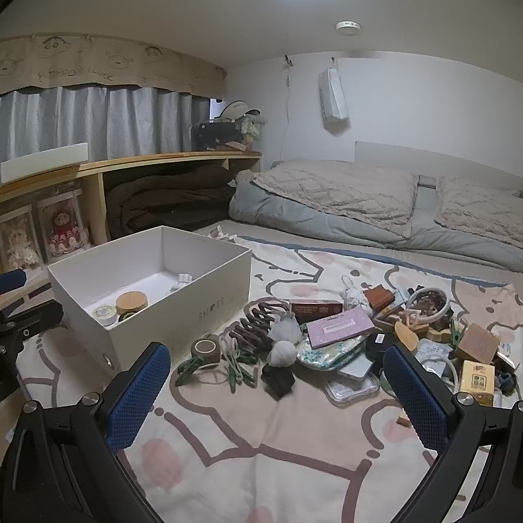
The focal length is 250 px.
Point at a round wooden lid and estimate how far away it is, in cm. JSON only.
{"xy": [133, 301], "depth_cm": 43.9}
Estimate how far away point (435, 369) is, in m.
0.276
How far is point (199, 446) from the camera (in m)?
0.216
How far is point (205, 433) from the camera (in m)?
0.234
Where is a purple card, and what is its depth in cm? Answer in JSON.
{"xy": [349, 323], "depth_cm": 36.7}
